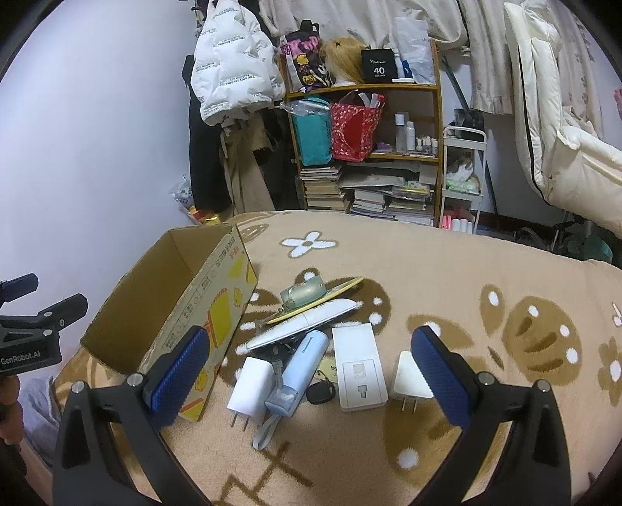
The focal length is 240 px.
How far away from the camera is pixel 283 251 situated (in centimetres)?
45.3

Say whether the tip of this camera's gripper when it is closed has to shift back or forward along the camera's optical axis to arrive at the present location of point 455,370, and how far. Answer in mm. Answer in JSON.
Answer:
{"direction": "back", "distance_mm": 65}

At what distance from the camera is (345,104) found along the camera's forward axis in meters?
0.82

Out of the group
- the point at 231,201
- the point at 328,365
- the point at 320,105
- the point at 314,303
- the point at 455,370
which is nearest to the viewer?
the point at 455,370

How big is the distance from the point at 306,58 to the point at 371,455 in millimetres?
1222

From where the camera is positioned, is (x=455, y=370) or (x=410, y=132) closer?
(x=455, y=370)

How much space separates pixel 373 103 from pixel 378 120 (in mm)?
84

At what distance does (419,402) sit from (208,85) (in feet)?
3.42

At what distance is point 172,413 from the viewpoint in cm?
6.0

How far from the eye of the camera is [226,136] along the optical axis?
3.171ft

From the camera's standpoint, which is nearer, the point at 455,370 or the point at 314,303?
the point at 455,370

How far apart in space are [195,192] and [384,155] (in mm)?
910

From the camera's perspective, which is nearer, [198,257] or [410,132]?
[198,257]

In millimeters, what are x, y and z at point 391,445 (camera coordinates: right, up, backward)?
(77, -181, -168)

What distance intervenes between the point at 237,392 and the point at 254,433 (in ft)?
0.19

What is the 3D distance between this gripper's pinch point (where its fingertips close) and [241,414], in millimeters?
141

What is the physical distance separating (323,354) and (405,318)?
0.12 metres

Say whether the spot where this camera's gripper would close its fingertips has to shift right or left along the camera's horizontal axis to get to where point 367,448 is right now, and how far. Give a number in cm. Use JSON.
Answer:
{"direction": "right", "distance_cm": 5.3}

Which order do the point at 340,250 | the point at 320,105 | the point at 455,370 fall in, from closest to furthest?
the point at 455,370 → the point at 340,250 → the point at 320,105

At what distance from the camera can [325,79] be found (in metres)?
0.89

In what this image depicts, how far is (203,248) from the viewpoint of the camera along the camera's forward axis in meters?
0.36

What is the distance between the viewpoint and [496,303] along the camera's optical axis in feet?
0.88

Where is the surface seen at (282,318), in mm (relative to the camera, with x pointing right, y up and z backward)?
(-36, -77, -295)

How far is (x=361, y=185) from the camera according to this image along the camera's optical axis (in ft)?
3.58

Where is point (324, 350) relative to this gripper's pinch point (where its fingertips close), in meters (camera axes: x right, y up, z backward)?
(0.015, -0.072, -0.138)

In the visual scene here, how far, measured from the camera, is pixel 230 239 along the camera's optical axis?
0.31m

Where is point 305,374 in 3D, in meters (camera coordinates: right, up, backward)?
(-0.006, -0.125, -0.236)
